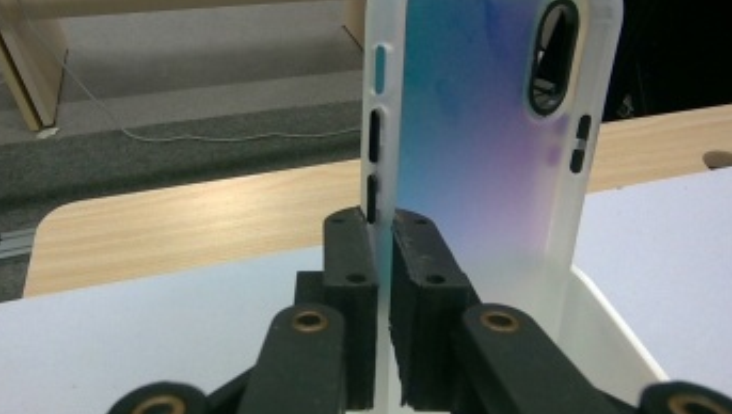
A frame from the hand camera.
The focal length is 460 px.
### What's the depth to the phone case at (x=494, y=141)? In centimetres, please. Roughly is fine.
16 centimeters

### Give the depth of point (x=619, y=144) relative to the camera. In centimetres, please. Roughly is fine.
43 centimeters

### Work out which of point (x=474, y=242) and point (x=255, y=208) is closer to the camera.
point (x=474, y=242)

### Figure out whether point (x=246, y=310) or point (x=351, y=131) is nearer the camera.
point (x=246, y=310)

